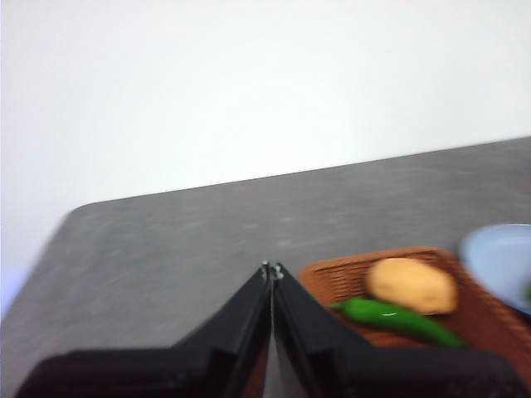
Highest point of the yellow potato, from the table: 0.076 m
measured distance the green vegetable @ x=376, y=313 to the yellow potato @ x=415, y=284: 0.053 m
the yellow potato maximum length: 0.099 m
